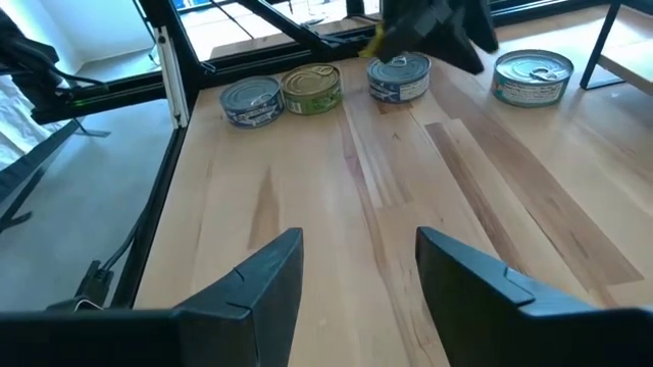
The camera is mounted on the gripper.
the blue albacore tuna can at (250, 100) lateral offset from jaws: left 123 mm
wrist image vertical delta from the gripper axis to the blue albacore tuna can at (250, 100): up 4 mm
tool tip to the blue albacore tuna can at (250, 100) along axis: 361 mm
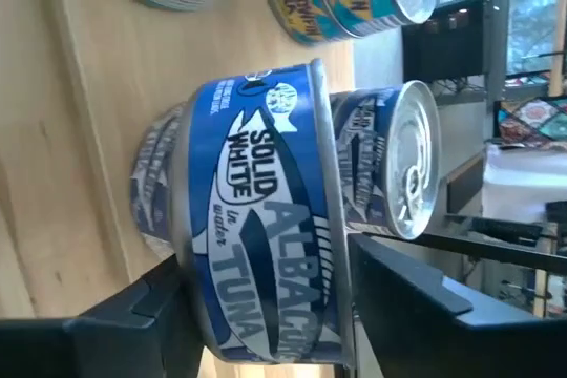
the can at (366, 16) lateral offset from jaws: right 46 mm
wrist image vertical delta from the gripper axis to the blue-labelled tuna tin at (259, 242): up 17 mm
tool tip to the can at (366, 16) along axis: 94 mm
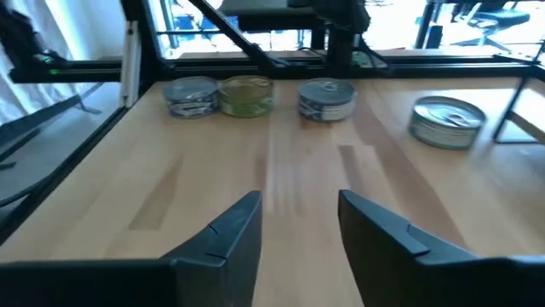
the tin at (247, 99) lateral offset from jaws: left 56 mm
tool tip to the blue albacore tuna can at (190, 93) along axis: 319 mm
